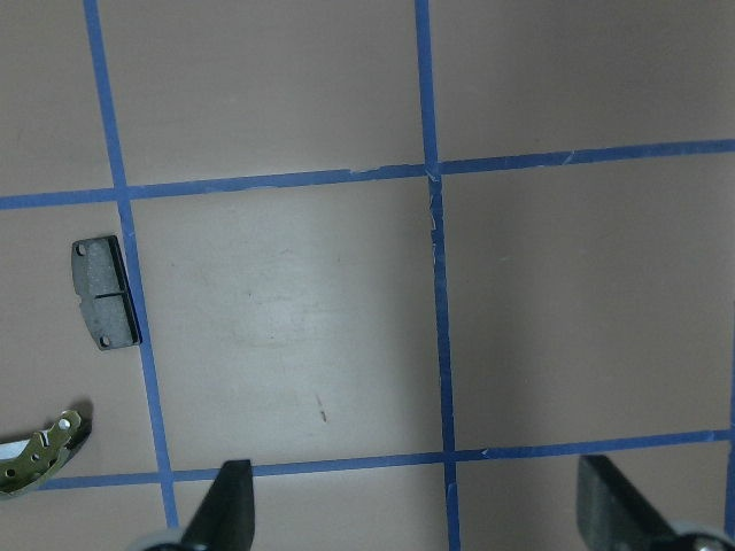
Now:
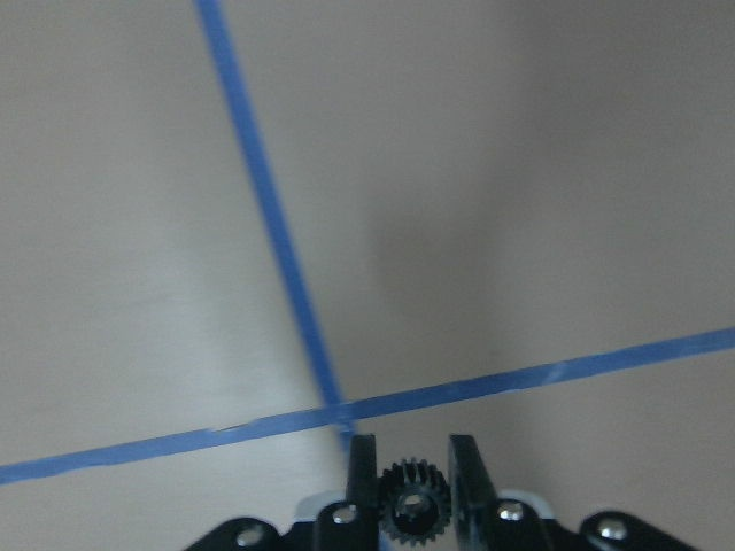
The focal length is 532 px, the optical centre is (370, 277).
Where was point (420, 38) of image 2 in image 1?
out of view
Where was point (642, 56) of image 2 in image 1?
out of view
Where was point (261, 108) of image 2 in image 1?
out of view
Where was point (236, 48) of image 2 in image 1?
out of view
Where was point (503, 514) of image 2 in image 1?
on the gripper
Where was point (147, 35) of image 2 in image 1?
out of view
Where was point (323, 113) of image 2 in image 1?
out of view
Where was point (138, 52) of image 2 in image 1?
out of view
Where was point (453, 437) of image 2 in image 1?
on the gripper
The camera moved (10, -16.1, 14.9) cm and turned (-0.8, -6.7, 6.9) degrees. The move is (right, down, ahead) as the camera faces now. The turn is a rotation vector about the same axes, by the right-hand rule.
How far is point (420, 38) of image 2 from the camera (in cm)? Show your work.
In image 1: out of view, so can't triangulate
Estimated depth ≈ 21.6 cm
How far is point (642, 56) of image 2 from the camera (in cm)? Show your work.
In image 1: out of view, so can't triangulate
Estimated depth ≈ 21.4 cm
